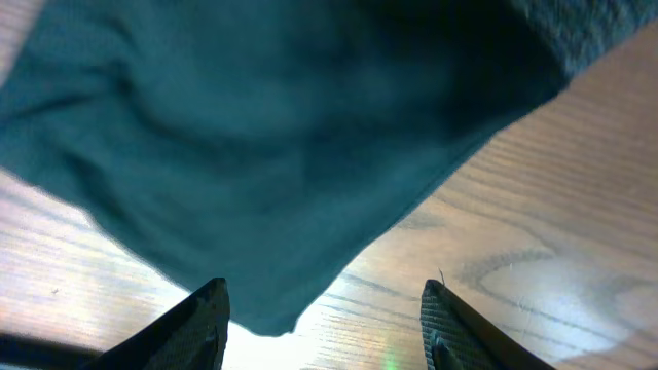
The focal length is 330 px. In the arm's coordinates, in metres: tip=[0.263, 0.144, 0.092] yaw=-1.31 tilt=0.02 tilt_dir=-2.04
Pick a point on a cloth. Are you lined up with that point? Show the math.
Cloth: pixel (248, 126)
Spot straight below the gripper: (324, 170)
Gap right in the image ~ -0.040 m
Gap up in the image ~ 0.024 m
Image right, in the arm's axes = (cos(yaw), sin(yaw)) = (cos(-1.31), sin(-1.31)) = (0.258, -0.966)
Image up, in the arm's axes = (-sin(yaw), cos(yaw)) = (0.966, 0.258)
Move = gap right * image right + gap up * image up = -0.040 * (0.258, -0.966) + 0.024 * (0.966, 0.258) = (0.013, 0.045) m
Target = tip + move = (0.263, 0.144) + (0.013, 0.045) = (0.276, 0.189) m
Length of the move = sqrt(0.013**2 + 0.045**2) = 0.047 m
Lined up (within 0.02 m)? 0.047 >= 0.02, so no
